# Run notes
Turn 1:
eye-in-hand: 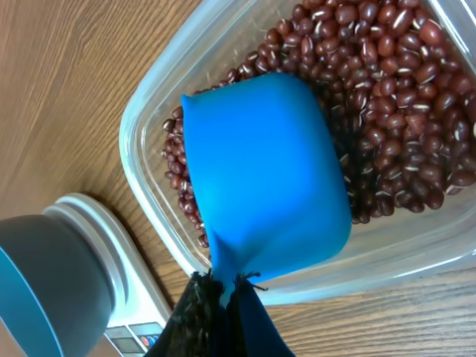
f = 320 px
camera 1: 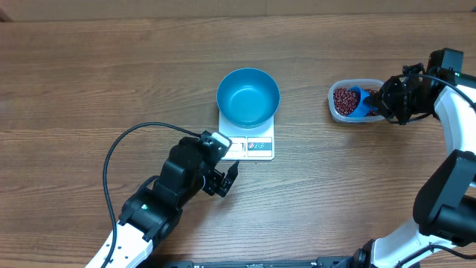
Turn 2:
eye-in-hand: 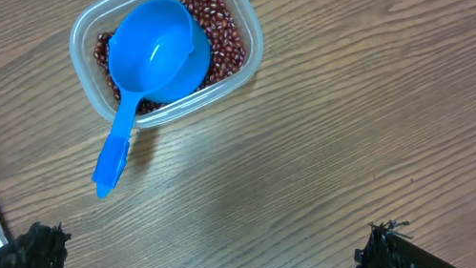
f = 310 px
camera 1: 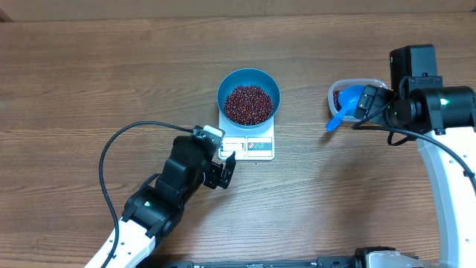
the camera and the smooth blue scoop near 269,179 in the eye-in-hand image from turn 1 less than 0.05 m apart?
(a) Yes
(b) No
(b) No
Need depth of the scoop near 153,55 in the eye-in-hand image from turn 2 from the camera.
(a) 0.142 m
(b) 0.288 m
(b) 0.288 m
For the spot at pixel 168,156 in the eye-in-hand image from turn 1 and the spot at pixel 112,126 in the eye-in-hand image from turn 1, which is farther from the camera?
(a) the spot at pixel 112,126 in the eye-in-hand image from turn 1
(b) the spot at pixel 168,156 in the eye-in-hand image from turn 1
(a) the spot at pixel 112,126 in the eye-in-hand image from turn 1
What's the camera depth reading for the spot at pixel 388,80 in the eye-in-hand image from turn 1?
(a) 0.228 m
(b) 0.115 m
(b) 0.115 m
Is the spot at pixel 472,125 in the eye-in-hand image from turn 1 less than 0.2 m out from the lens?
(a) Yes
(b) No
(a) Yes
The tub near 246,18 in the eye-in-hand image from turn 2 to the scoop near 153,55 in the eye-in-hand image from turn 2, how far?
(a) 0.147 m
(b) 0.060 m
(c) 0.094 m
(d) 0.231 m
(c) 0.094 m
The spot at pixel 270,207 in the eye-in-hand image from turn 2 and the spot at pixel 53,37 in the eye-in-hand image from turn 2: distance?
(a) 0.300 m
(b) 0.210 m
(a) 0.300 m
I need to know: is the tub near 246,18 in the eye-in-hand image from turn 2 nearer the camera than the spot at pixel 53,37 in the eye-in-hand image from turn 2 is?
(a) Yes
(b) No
(a) Yes
